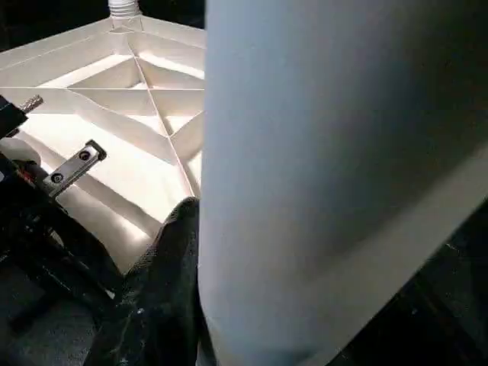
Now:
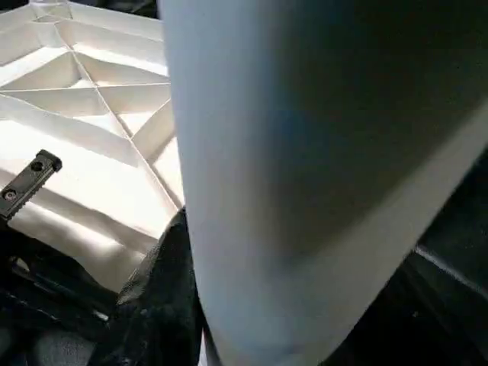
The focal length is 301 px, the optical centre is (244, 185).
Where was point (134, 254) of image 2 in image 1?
hidden
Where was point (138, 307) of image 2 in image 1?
on the gripper
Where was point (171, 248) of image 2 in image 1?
on the gripper
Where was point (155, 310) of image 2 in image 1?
on the gripper
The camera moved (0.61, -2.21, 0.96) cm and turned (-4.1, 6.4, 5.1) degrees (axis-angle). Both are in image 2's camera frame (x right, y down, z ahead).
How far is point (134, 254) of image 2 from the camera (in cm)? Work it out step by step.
In image 1: hidden, so can't triangulate
Estimated depth ≈ 22.5 cm
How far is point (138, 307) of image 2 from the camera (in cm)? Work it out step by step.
In image 1: it moves with the camera, so can't triangulate
Estimated depth ≈ 6.0 cm
